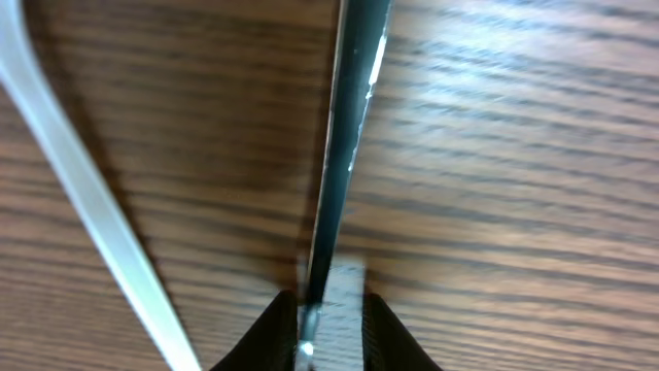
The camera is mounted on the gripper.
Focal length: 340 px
1. Along the viewing direction, how far away is the white plastic handle at column 93, row 206?
1: 0.17 m
2: 0.09 m
2: 0.09 m
2. Tell me the distance from the viewpoint to the thin metal utensil at column 348, row 144.
1: 0.08 m
2: 0.04 m
1: 0.08 m
3. How long would a straight line from the white plastic handle at column 93, row 206 to the thin metal utensil at column 348, row 144 be?
1: 0.07 m
2: 0.31 m
3: 0.15 m
1: 0.07 m
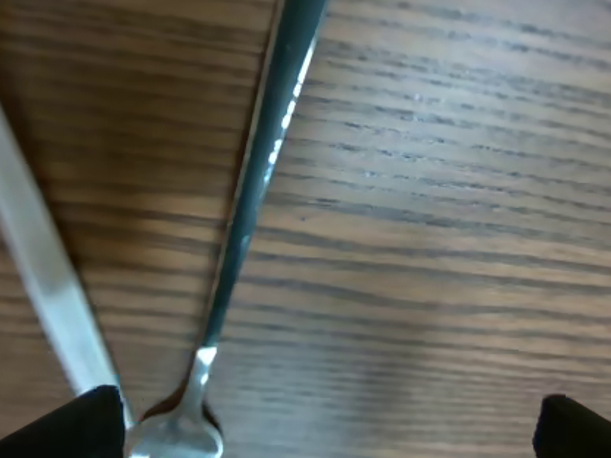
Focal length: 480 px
4. Along the viewing direction, how far away is the dark fork at column 261, row 151?
1: 0.18 m
2: 0.12 m
2: 0.12 m
5. Tell me the distance from the viewpoint to the silver handle at column 16, row 227.
1: 0.08 m
2: 0.12 m
3: 0.17 m
4: 0.06 m
2: 0.12 m
6. How long would a straight line from the dark fork at column 261, row 151 to the silver handle at column 16, row 227 be?
1: 0.06 m
2: 0.11 m
1: 0.06 m
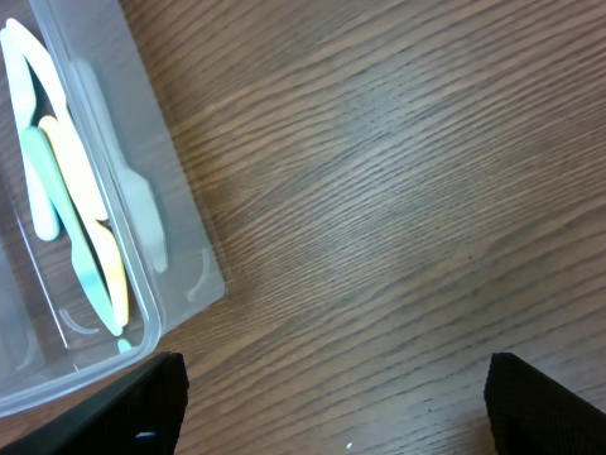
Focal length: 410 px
7. Along the viewing direction, how far away is the knives at column 68, row 190?
1: 0.71 m
2: 0.33 m
2: 0.33 m
8. Tell me the distance from the viewpoint to the point at column 166, row 432.
1: 0.09 m
2: 0.05 m
3: 0.03 m
1: 0.09 m
9. How long would a straight line from the knives at column 68, row 190 to the point at column 166, row 432 be?
1: 0.46 m
2: 0.12 m
3: 0.30 m
4: 0.19 m
3: 0.30 m
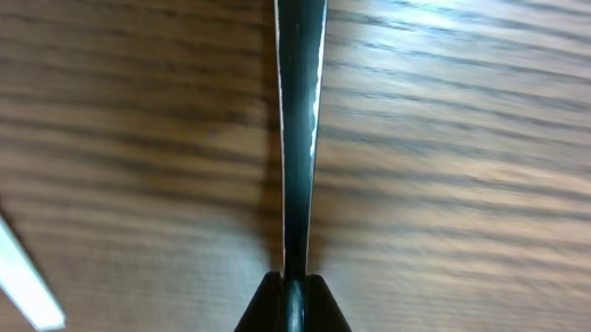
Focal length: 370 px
10. Along the viewing direction, how far away is the point at column 174, row 329?
1: 0.51 m
2: 0.24 m
3: 0.11 m
3: 0.11 m
11. Tell me the distance from the viewpoint to the thin metal utensil at column 301, row 122.
1: 0.08 m
2: 0.02 m
3: 0.05 m
4: 0.04 m
1: 0.08 m
12. How long would a straight line from the point at column 389, row 243 to the thin metal utensil at column 301, row 122 be?
1: 0.02 m
2: 0.07 m
3: 0.03 m
4: 0.04 m
4: 0.04 m
